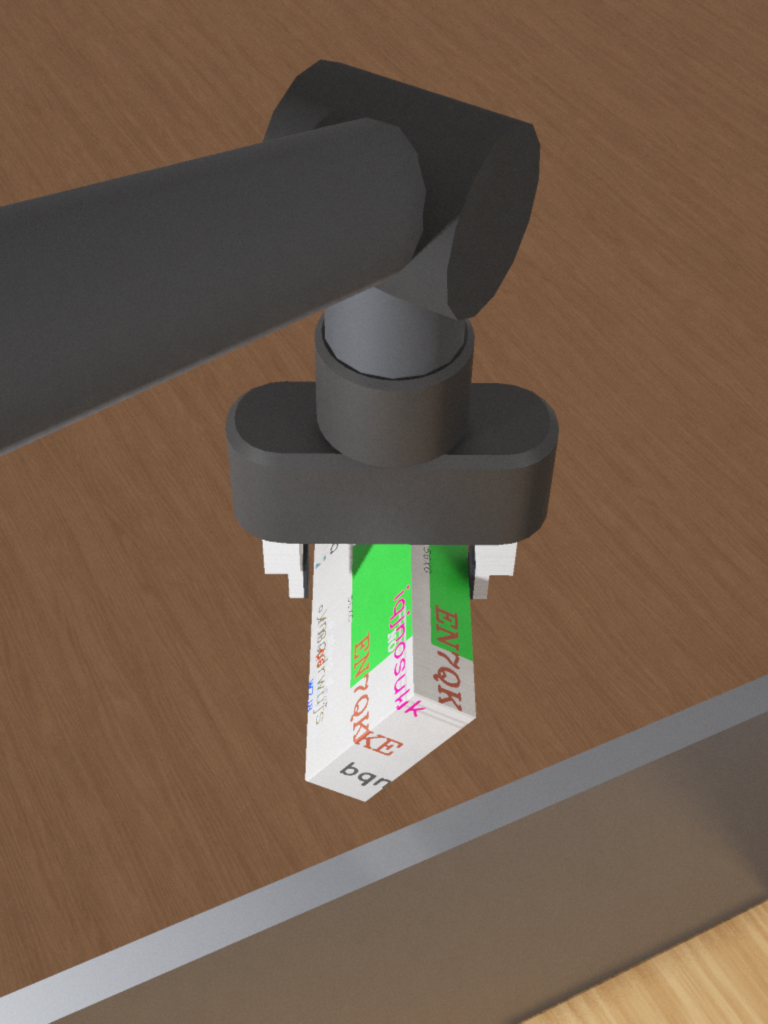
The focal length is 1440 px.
> Distance between pixel (528, 50) and the box at (386, 661) please
[metres] A rough figure will do. Number only.
3.6
> Distance between pixel (125, 851) and pixel (384, 618) please
[metres] A rough figure will do. Number only.
1.4
> Distance between pixel (635, 52) and pixel (625, 711) please
[metres] A rough figure will do. Number only.
2.4
> Distance between pixel (500, 179) and pixel (581, 806) please
[metres] A rough figure will do. Number only.
0.3
> Depth reading at the box at (386, 661) (metres)? A rough figure will do. Number only.
0.7
> What's the distance to pixel (635, 52) from the camera position (metres)? A rough figure will do. Number only.
4.0
